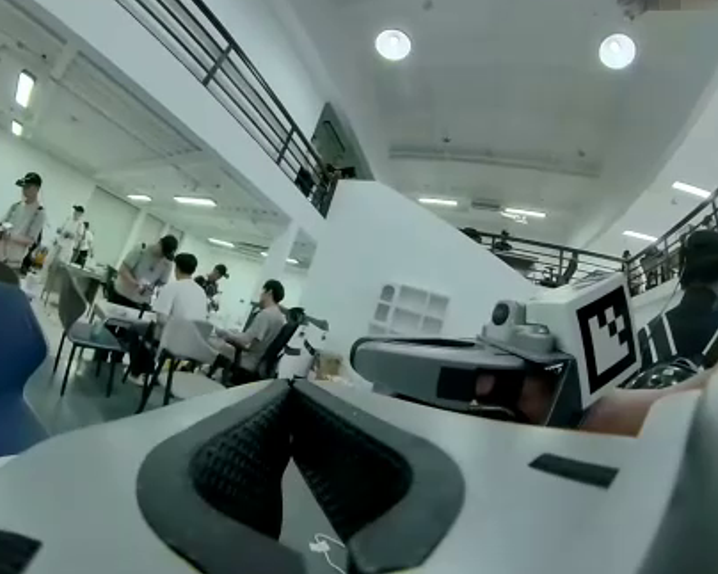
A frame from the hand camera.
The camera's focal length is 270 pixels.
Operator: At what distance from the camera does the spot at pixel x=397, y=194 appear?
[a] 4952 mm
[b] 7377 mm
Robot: a
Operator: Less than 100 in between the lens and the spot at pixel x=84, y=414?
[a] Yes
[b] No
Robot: a
